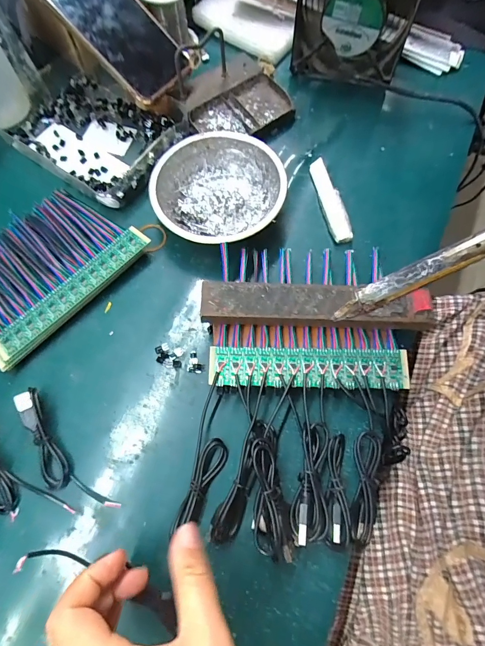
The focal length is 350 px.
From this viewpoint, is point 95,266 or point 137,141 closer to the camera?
point 95,266

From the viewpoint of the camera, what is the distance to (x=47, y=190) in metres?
0.380

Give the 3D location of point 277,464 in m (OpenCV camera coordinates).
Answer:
(0.028, 0.115, 0.278)

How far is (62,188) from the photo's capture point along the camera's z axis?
381mm

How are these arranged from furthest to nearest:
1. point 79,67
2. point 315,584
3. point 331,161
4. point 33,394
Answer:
point 79,67, point 331,161, point 33,394, point 315,584

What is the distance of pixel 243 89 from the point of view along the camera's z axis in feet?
1.364

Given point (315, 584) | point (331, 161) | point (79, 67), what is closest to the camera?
point (315, 584)

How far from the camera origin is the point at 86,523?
261mm

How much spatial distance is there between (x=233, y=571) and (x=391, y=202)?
364 mm

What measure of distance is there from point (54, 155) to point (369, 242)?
0.366 metres

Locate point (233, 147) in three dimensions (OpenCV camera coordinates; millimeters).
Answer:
(-10, -181, 363)

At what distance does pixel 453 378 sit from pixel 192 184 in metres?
0.344

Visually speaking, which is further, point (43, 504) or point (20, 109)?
point (20, 109)

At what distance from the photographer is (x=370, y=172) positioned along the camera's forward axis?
1.234 feet

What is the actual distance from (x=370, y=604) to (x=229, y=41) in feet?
2.194

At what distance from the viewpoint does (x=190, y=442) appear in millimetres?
280

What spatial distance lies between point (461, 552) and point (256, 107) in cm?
50.1

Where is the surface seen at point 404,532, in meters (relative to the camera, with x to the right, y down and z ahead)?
(0.157, 0.204, 0.332)

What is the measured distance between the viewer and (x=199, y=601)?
18.1 cm

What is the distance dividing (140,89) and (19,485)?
400mm

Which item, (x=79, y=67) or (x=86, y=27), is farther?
(x=79, y=67)

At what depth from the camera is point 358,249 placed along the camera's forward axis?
1.149 ft

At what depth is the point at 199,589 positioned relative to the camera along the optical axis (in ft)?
0.609
